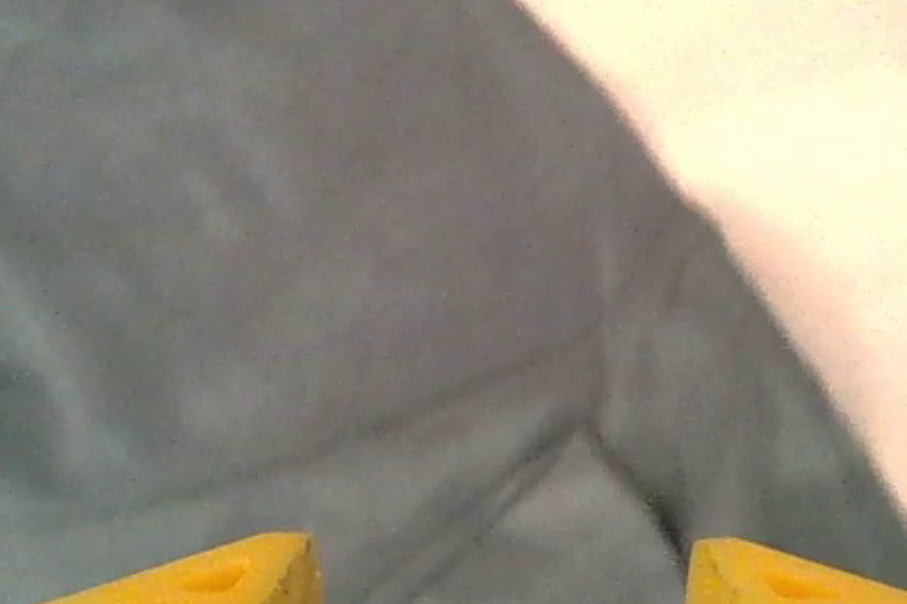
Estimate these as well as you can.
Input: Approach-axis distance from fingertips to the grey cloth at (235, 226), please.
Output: 142 millimetres
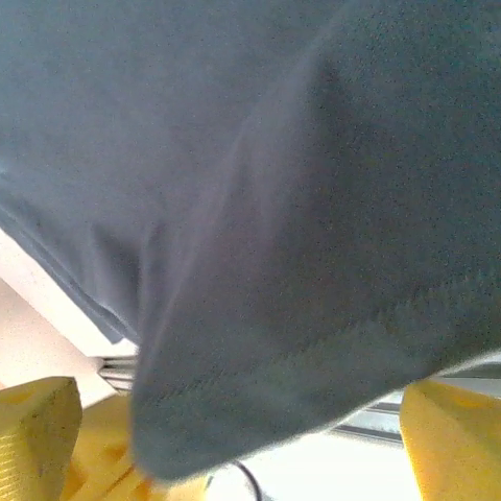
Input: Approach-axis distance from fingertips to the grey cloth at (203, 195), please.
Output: 93 millimetres
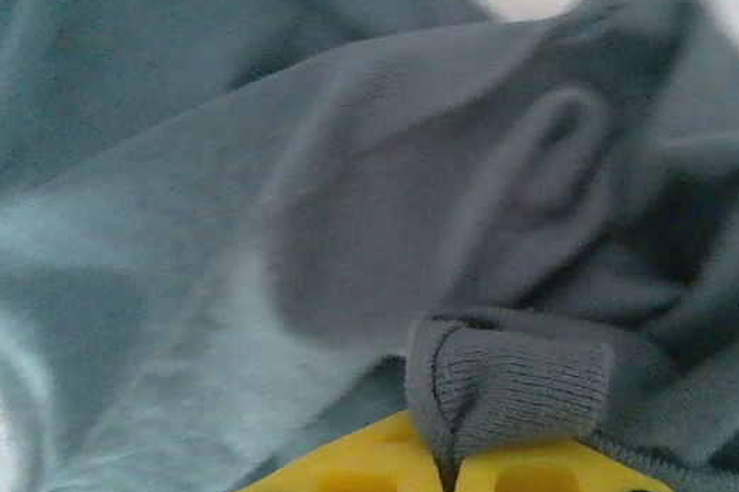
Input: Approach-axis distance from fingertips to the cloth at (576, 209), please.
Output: 55 millimetres
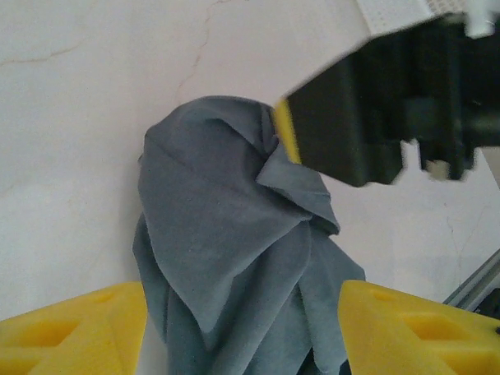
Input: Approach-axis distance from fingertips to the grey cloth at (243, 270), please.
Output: 98 millimetres
